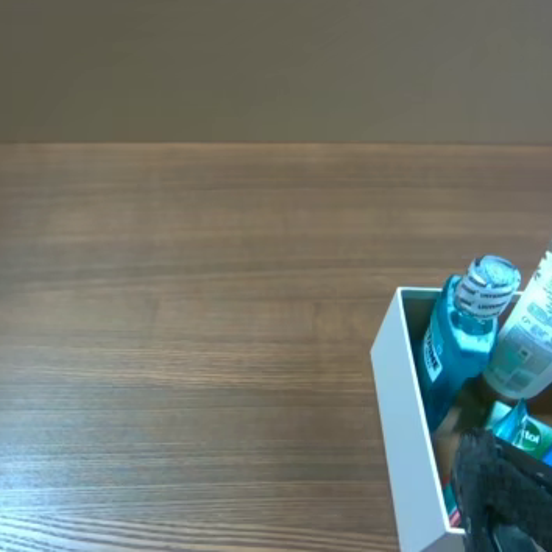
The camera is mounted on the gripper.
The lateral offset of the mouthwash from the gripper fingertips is seven inches right.
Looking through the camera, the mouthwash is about fourteen inches away.
